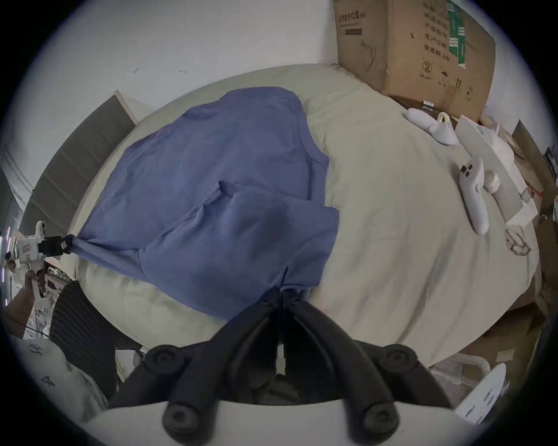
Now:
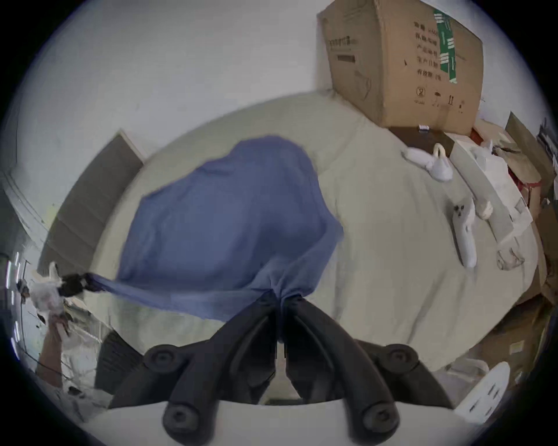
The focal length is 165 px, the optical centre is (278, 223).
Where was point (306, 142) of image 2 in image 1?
[300, 93]
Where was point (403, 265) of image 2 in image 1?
[407, 212]
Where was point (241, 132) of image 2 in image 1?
[235, 88]
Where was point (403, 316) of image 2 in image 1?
[409, 278]
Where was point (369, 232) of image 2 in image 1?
[363, 169]
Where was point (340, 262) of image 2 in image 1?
[325, 195]
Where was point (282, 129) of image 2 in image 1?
[278, 85]
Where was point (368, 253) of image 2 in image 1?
[361, 190]
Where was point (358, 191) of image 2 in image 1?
[352, 132]
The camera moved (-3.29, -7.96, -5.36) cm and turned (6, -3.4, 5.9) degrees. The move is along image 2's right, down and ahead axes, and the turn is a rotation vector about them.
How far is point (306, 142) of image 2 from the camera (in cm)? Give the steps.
In image 1: (300, 93)
Lens distortion: too large to triangulate
Estimated depth ≈ 43.2 cm
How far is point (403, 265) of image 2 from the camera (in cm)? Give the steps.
In image 1: (407, 212)
Lens distortion: too large to triangulate
Estimated depth ≈ 20.4 cm
